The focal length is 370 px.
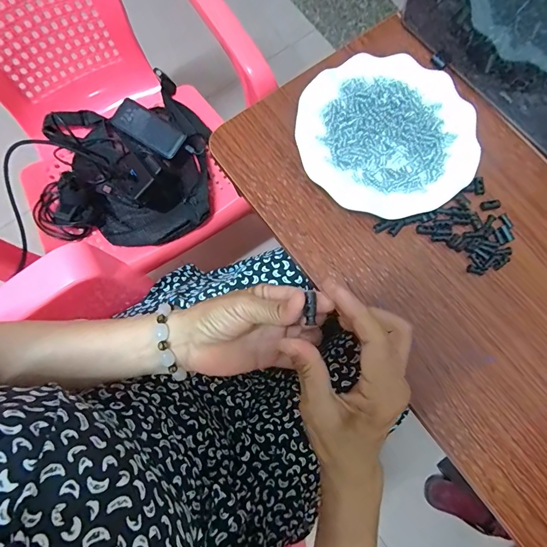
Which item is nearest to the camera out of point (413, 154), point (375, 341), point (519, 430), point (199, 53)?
point (375, 341)

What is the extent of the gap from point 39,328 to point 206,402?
20.4 centimetres

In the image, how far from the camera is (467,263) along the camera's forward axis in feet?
1.248

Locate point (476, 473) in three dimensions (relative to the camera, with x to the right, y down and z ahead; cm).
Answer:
(18.5, 18.2, 34.1)

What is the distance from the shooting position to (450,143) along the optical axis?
39.4cm

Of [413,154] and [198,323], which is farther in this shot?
[413,154]

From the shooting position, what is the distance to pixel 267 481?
0.415 metres

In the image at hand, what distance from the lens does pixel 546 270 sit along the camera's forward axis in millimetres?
379

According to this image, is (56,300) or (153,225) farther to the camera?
(153,225)

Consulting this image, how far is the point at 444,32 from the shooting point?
0.402 metres

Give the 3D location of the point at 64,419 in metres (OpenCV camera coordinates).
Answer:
(-0.129, 0.091, 0.232)

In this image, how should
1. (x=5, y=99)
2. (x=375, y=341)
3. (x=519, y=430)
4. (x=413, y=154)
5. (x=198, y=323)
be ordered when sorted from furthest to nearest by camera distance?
(x=5, y=99) > (x=413, y=154) > (x=519, y=430) > (x=198, y=323) > (x=375, y=341)

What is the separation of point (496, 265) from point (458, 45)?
0.778 feet

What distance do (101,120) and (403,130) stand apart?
53.1 centimetres

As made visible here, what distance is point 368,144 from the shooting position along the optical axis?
401 millimetres

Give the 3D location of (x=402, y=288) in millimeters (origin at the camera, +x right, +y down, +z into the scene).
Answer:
(133, 15, 386)

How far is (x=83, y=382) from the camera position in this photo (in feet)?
1.065

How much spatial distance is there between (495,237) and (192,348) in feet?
1.050

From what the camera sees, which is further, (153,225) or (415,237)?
(153,225)

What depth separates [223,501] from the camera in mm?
347

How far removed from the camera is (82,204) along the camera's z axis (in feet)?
1.883

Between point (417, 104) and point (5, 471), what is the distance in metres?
0.461

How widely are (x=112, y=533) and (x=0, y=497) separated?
0.203 feet
